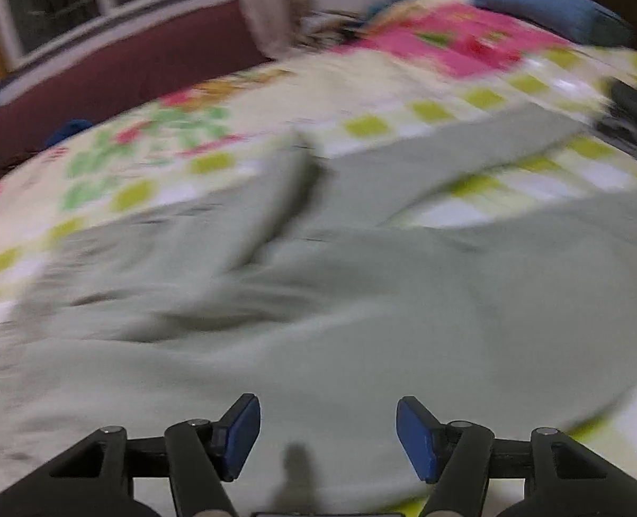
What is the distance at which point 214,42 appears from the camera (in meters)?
1.75

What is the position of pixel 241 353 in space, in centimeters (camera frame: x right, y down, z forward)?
(-4.4, 5.3, 21.6)

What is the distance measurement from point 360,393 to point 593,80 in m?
0.68

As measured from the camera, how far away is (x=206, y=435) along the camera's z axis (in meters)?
0.10

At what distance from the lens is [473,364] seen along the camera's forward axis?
19.5 cm

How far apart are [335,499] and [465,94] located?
2.085 feet

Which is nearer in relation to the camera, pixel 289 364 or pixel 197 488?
pixel 197 488

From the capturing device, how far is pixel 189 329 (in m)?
0.24

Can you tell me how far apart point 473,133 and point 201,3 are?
6.329 ft

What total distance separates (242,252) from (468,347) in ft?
0.57

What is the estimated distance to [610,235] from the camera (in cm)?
26.2

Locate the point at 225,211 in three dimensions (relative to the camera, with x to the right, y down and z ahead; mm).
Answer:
(-85, -44, 358)

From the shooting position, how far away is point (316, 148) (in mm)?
496

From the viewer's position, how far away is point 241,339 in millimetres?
227

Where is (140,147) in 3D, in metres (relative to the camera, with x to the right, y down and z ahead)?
(-0.324, -0.211, 0.654)

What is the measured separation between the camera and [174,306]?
26.0cm

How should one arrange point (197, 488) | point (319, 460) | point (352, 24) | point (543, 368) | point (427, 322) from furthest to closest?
point (352, 24) > point (427, 322) > point (543, 368) > point (319, 460) > point (197, 488)

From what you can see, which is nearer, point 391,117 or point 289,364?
point 289,364

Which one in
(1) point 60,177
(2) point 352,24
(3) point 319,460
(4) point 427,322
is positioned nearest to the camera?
(3) point 319,460

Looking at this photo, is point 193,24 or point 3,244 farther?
point 193,24

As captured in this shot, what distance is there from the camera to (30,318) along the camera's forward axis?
0.27 m

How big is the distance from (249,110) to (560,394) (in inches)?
25.76
